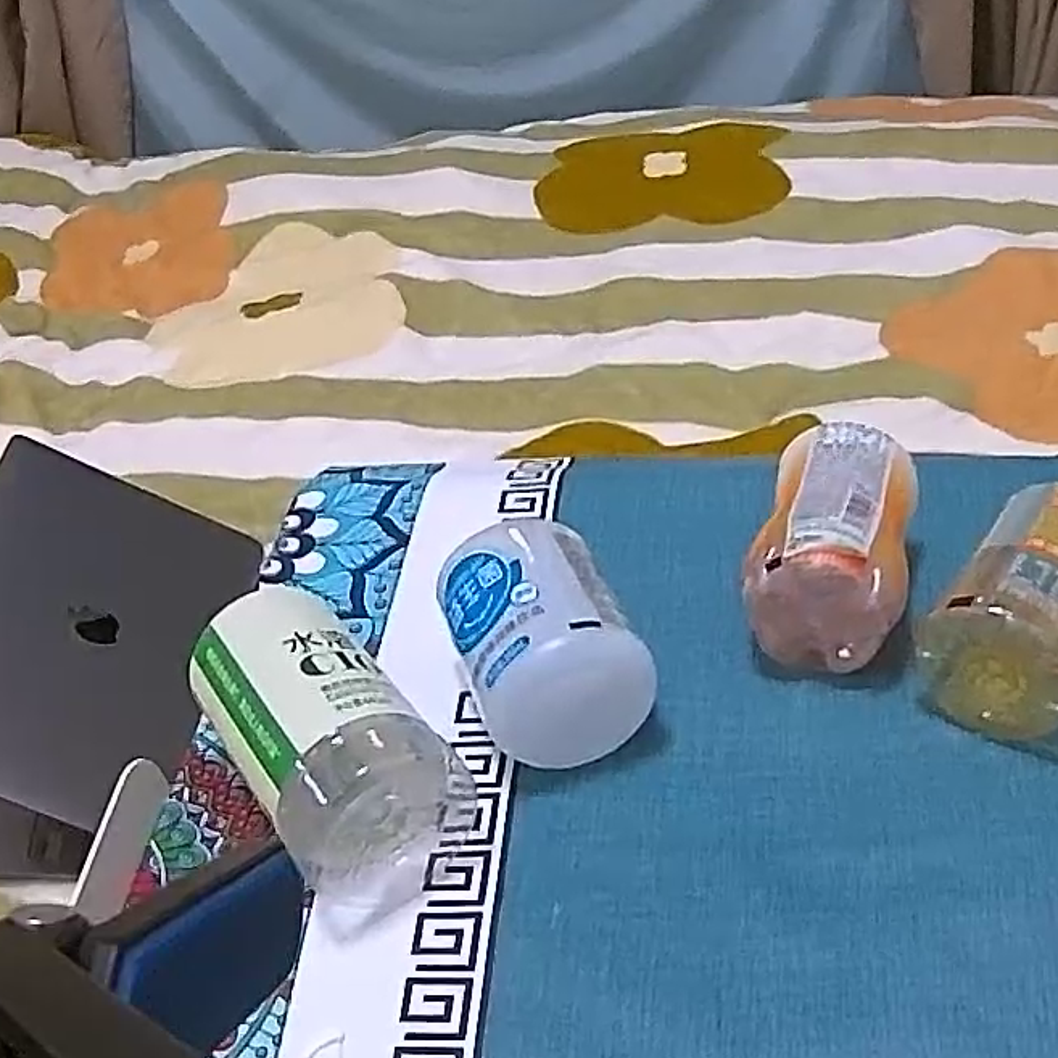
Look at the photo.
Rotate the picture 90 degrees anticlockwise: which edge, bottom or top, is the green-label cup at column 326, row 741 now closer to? bottom
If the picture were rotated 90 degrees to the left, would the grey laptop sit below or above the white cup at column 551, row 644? below
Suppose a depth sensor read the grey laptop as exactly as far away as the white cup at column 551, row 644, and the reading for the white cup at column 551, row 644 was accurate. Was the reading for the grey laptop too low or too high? too low
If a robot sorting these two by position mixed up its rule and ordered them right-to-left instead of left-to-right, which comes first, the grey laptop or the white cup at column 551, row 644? the white cup
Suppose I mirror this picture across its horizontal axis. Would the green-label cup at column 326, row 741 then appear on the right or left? left
